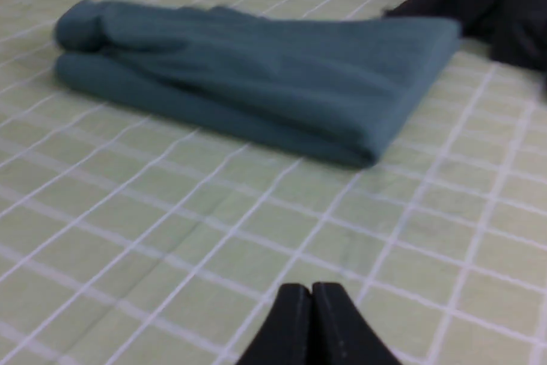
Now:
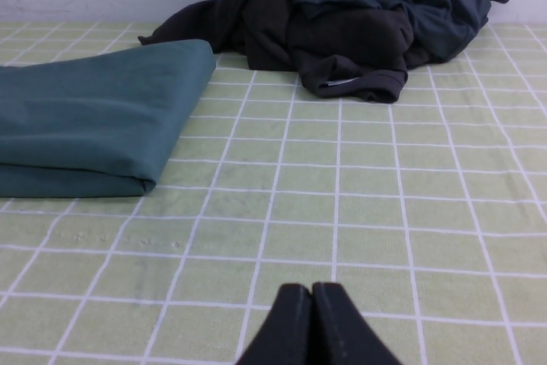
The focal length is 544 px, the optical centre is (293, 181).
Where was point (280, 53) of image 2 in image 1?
[531, 48]
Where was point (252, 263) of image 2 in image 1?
[458, 267]
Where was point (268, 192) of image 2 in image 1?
[487, 198]
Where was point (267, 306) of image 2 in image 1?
[467, 318]
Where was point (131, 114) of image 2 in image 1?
[367, 87]
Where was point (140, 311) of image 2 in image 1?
[342, 281]
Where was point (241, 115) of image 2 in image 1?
[472, 108]
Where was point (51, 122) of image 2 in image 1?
[295, 81]
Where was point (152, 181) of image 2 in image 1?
[374, 158]
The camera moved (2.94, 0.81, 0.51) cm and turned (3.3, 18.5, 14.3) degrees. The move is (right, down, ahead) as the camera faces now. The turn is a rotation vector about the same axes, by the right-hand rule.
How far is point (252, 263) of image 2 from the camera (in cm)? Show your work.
Same point in image 1: (458, 267)
Lens distortion: small
Corrected for the turn = (458, 267) rotated by (-3.3, -18.5, -14.3) degrees = (299, 274)
Disparity in x = 299 - 252 = 47 px
Pixels from centre = 299 - 293 = 6 px
Depth = (focal length * move right - pixels from centre * move ahead) / disparity = (544 * 2.94 - 6 * 0.51) / 47 = (1599.36 - 3.06) / 47 = 1596.3 / 47 = 34.0 cm
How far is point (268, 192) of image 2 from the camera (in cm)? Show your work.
Same point in image 1: (487, 198)
Lens distortion: small
Corrected for the turn = (487, 198) rotated by (-3.3, -18.5, -14.3) degrees = (308, 203)
Disparity in x = 308 - 268 = 40 px
Pixels from centre = 308 - 293 = 15 px
Depth = (focal length * move right - pixels from centre * move ahead) / disparity = (544 * 2.94 - 15 * 0.51) / 40 = (1599.36 - 7.65) / 40 = 1591.71 / 40 = 39.8 cm
